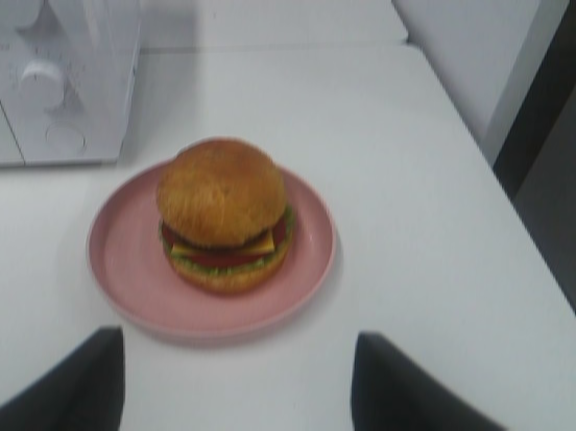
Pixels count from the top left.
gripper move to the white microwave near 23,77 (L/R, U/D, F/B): 13.4 cm to the left / 1.9 cm up / 32.1 cm forward
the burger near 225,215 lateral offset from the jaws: 0.7 cm to the left
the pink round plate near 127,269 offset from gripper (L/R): 7.0 cm to the left
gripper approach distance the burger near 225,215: 22.7 cm
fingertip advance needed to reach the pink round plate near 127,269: 27.1 cm
